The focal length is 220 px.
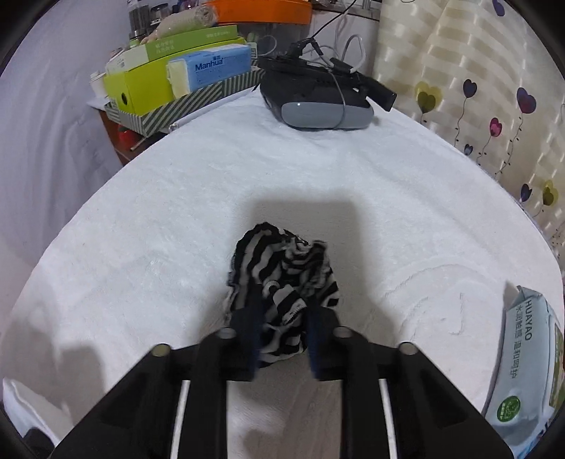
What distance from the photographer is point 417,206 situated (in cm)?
17.9

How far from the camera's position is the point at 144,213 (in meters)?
0.158

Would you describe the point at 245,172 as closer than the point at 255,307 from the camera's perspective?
No

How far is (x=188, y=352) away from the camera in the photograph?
0.072 metres

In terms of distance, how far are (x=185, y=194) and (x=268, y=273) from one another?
119mm

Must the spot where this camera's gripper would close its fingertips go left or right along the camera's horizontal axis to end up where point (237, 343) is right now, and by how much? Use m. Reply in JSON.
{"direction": "left", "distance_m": 0.017}

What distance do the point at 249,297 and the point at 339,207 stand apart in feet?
0.367

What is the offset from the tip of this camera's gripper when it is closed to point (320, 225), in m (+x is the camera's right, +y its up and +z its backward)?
(0.028, 0.045, -0.031)

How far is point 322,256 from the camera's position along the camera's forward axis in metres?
0.097

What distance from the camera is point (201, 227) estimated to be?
0.154m

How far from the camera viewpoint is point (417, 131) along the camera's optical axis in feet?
0.863

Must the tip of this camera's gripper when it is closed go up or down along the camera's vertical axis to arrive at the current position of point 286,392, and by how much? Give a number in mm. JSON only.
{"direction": "down", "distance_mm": 51}

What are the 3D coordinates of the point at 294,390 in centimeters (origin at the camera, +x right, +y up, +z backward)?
(0.7, -8.7, -10.0)

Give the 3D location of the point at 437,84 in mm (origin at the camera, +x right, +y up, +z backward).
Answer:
(327, 319, -278)

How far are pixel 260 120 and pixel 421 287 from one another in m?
0.246

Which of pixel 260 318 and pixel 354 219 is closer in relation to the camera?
pixel 260 318

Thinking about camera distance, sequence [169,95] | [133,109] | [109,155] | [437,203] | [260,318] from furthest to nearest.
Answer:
[109,155], [169,95], [133,109], [437,203], [260,318]

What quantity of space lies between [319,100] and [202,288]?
8.39 inches

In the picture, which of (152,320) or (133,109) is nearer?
(152,320)

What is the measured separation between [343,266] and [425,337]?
0.269ft

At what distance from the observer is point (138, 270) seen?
0.131 metres

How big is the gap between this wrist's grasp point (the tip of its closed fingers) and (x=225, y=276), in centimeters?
3.9

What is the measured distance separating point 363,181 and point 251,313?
16.1 centimetres

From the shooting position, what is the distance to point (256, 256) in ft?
0.327

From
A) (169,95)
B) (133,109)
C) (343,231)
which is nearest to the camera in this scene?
(343,231)

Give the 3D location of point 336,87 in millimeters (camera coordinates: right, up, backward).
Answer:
(63, 169, -199)

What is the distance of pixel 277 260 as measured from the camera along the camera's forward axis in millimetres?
96
